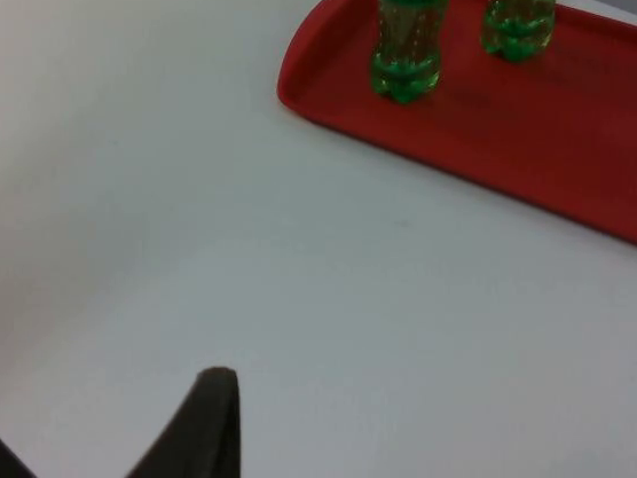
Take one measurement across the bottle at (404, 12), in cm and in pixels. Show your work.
True size ≈ 4.9 cm
Opposite edges: (379, 10), (442, 16)
Size in the image = √((442 - 379)² + (16 - 10)²) = 63 px
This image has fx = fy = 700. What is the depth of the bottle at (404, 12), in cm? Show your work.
Distance = focal length · true size / size in the image = 700 · 4.9 / 63 = 54.4 cm
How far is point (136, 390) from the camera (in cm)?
43.4
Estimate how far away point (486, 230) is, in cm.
50.9
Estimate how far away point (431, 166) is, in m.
0.553
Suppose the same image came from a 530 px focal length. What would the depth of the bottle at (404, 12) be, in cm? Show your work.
Distance = focal length · true size / size in the image = 530 · 4.9 / 63 = 41.2 cm
